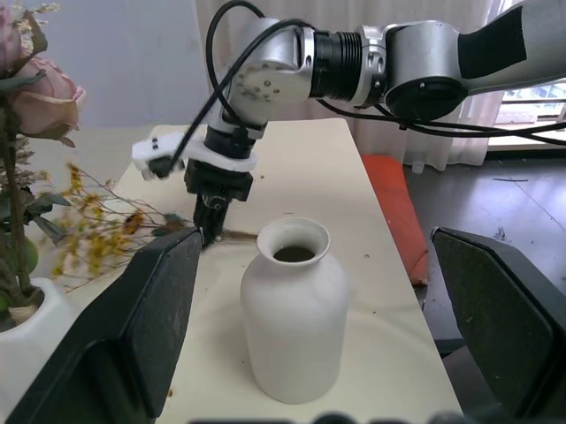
Prompt: Does the squat white ceramic vase have a width larger than 20 cm? Yes or no?
Response: no

Prompt: From the camera, how far is the squat white ceramic vase? Give it in cm.
Response: 21.8 cm

